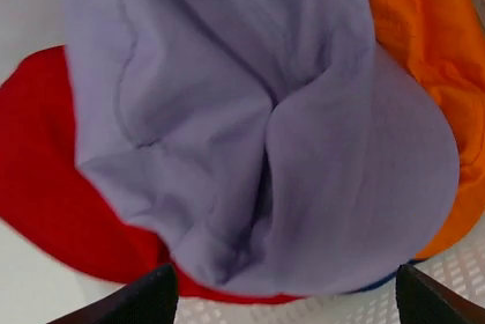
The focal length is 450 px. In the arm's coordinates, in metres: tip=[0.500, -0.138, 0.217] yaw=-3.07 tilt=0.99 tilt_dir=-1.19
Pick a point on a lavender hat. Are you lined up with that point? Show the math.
Lavender hat: at (252, 135)
Where the gripper would land if lowered vertically: (360, 258)
Gap right in the image: about -0.040 m
Gap up in the image: about 0.058 m
Image right, in the arm's axes = (cos(yaw), sin(yaw)) = (cos(-3.07), sin(-3.07)) = (-0.997, -0.072)
Image up, in the arm's axes = (-sin(yaw), cos(yaw)) = (0.072, -0.997)
Move = gap right * image right + gap up * image up = -0.040 * (-0.997, -0.072) + 0.058 * (0.072, -0.997) = (0.044, -0.055) m
Goal = tip + move = (0.500, -0.138) + (0.044, -0.055) = (0.544, -0.193) m
Distance to move = sqrt(0.044^2 + (-0.055)^2) = 0.070 m
Lined up (within 0.02 m)? 0.070 >= 0.02, so no
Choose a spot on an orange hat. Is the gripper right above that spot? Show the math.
Orange hat: at (437, 78)
Where the gripper would land if lowered vertically: (360, 258)
Gap right in the image: about 0.035 m
Gap up in the image: about 0.096 m
Image right, in the arm's axes = (cos(yaw), sin(yaw)) = (cos(-3.07), sin(-3.07)) = (-0.997, -0.072)
Image up, in the arm's axes = (-sin(yaw), cos(yaw)) = (0.072, -0.997)
Move = gap right * image right + gap up * image up = 0.035 * (-0.997, -0.072) + 0.096 * (0.072, -0.997) = (-0.028, -0.098) m
Goal = tip + move = (0.500, -0.138) + (-0.028, -0.098) = (0.472, -0.236) m
Distance to move = sqrt((-0.028)^2 + (-0.098)^2) = 0.102 m
Lined up (within 0.02 m)? 0.102 >= 0.02, so no
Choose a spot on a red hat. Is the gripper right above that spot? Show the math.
Red hat: at (21, 182)
Where the gripper would land if lowered vertically: (360, 258)
Gap right in the image: about -0.211 m
Gap up in the image: about 0.046 m
Image right, in the arm's axes = (cos(yaw), sin(yaw)) = (cos(-3.07), sin(-3.07)) = (-0.997, -0.072)
Image up, in the arm's axes = (-sin(yaw), cos(yaw)) = (0.072, -0.997)
Move = gap right * image right + gap up * image up = -0.211 * (-0.997, -0.072) + 0.046 * (0.072, -0.997) = (0.214, -0.031) m
Goal = tip + move = (0.500, -0.138) + (0.214, -0.031) = (0.714, -0.169) m
Distance to move = sqrt(0.214^2 + (-0.031)^2) = 0.216 m
Lined up (within 0.02 m)? 0.216 >= 0.02, so no
